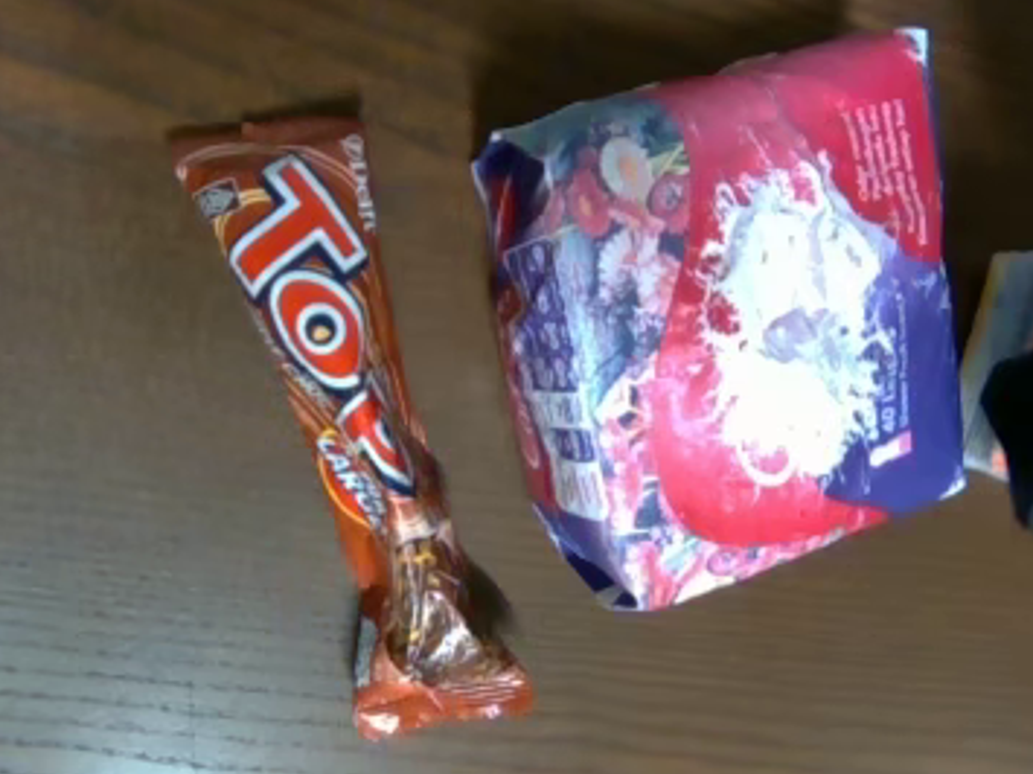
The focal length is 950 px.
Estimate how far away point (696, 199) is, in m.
0.228
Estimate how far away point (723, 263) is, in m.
0.230
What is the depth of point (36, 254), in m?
0.241
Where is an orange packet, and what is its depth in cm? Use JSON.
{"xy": [272, 176], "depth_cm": 23.4}
